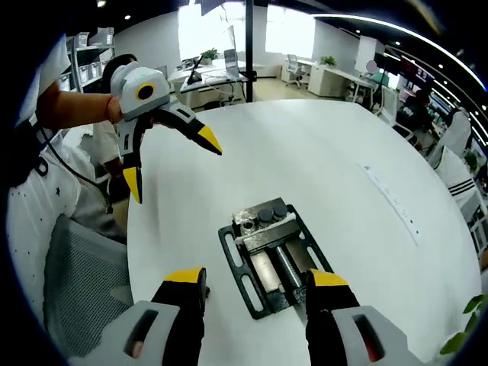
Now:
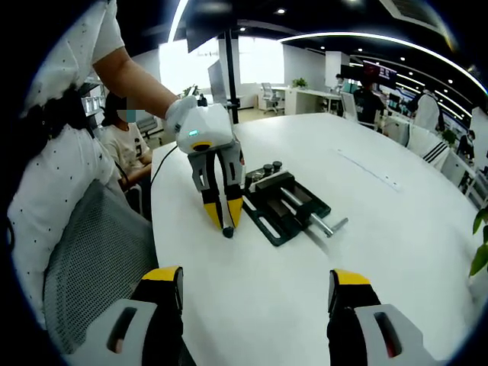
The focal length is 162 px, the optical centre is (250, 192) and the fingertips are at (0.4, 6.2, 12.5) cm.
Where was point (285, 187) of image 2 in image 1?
[284, 245]
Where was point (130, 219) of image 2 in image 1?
[102, 248]
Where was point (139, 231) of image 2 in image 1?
[113, 258]
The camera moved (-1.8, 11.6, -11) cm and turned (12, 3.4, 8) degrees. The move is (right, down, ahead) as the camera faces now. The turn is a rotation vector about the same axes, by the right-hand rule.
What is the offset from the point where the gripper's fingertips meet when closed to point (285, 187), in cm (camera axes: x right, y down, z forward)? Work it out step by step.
Same point in image 1: (284, 245)
Lens distortion: small
Without the rotation = (284, 245) rotated by (-12, -3.4, -8) degrees = (287, 280)
Parallax in y = 280 − 187 = 93 px
Pixels from centre = 280 − 192 = 88 px
Depth = (focal length × move down − pixels from centre × move ahead) / parallax = (162 × 11.6 − 88 × (-11)) / 93 = (1879.2 − (-968)) / 93 = 2847.2 / 93 = 30.6 cm
Right of the camera ≈ 6.8 cm
Down from the camera ≈ -1.0 cm
From the fingertips = (right, down, depth) − fingertips = (6.8, -1.0, 30.6) − (0.4, 6.2, 12.5) = (6.4, -7.2, 18.1) cm
Is that point where the fingertips would close? no
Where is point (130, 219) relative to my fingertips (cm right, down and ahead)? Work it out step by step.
Same point in image 1: (102, 248)
Lens distortion: too large to triangulate
Depth ≈ 24.8 cm
Right of the camera ≈ -23.0 cm
Down from the camera ≈ 5.2 cm
From the fingertips = (right, down, depth) − fingertips = (-23.0, 5.2, 24.8) − (0.4, 6.2, 12.5) = (-23.4, -1.0, 12.3) cm
Is that point where the fingertips would close? no
